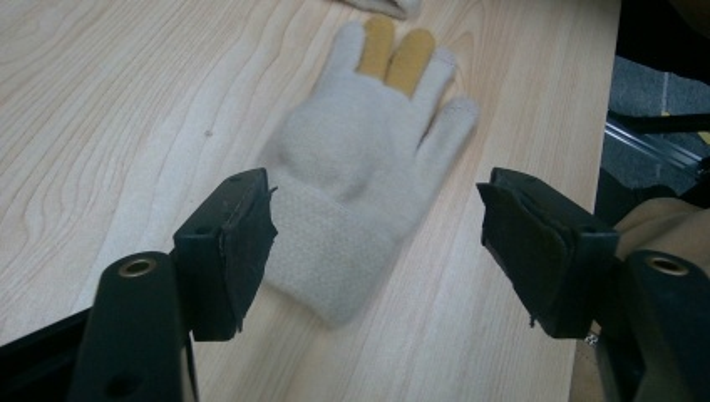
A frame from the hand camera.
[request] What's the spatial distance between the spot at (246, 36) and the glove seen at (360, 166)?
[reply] A string stretched from the spot at (246, 36) to the glove seen at (360, 166) would measure 125 millimetres.
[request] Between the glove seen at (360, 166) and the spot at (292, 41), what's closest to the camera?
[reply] Weighing the glove seen at (360, 166) against the spot at (292, 41) for camera distance, the nearer is the glove seen at (360, 166).
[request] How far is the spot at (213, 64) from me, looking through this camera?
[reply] Measured from the camera, the spot at (213, 64) is 222 millimetres away.
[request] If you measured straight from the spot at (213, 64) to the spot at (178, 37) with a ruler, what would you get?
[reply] The 3D distance between the spot at (213, 64) and the spot at (178, 37) comes to 30 millimetres.
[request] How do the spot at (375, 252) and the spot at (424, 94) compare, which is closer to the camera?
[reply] Of the spot at (375, 252) and the spot at (424, 94), the lower depth value goes to the spot at (375, 252).
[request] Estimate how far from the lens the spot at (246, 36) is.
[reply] From the lens, the spot at (246, 36) is about 234 millimetres away.
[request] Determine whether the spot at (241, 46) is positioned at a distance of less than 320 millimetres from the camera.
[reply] Yes.
